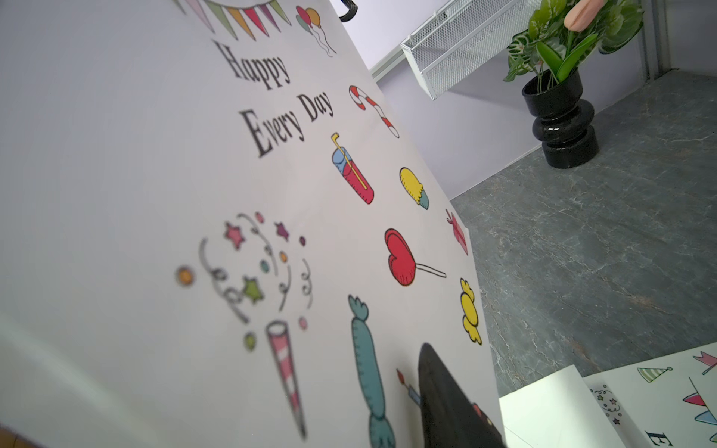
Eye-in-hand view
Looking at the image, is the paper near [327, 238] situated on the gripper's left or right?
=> Should be left.
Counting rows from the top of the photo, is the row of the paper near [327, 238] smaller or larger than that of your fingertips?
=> The row number is smaller for the paper near [327, 238].
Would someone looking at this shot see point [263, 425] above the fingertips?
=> No.
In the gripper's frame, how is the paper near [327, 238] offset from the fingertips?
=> Move 0.013 metres to the left, 0.041 metres up and 0.016 metres forward.
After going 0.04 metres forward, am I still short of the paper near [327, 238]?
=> No.
